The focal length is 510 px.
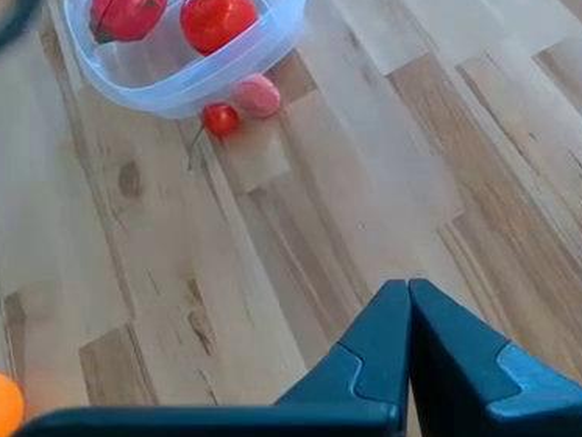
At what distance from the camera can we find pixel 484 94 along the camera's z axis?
0.332 metres

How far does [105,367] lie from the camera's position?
33.9 centimetres

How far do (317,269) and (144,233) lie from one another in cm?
13.0

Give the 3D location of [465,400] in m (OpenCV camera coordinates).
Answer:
(0.022, 0.023, 0.062)

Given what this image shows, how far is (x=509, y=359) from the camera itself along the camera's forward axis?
6.6cm

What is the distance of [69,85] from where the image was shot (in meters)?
0.453

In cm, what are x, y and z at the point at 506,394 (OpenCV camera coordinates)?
(2.6, 2.1, 5.8)

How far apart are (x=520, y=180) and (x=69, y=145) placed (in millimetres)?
341

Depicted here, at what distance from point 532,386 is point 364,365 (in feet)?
0.071

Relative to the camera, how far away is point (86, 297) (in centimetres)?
36.5

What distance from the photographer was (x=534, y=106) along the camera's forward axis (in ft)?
1.041

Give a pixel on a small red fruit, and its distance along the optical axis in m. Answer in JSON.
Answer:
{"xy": [220, 119], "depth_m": 0.376}

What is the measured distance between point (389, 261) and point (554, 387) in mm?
251

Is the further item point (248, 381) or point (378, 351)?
point (248, 381)

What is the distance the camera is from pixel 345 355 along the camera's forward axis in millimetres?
71

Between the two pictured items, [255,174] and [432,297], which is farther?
[255,174]

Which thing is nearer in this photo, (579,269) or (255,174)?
(579,269)

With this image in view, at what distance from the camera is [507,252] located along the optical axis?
0.942 ft
